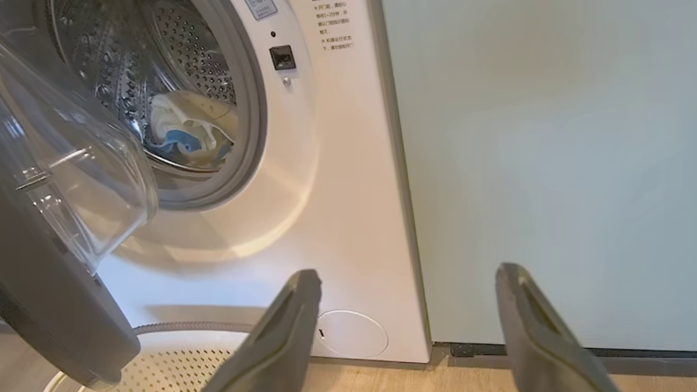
Prompt: What's nearer the camera in this picture, the spot at (439, 130) or the clothes seen at (187, 127)?
Response: The spot at (439, 130).

Prompt: The spot at (217, 227) or the spot at (677, 221), farther from camera?
Response: The spot at (217, 227).

Prompt: Estimate the distance that separates the spot at (243, 46) and the clothes seen at (187, 127).
Response: 261 mm.

Prompt: Depth comparison between the spot at (367, 141) and the spot at (414, 370): which is farther?
Response: The spot at (414, 370).

Prompt: Let me know the depth of the spot at (532, 253).
Response: 464 mm.

Prompt: Checking: how far is the spot at (243, 46) from my camera right now?
Response: 444 mm.

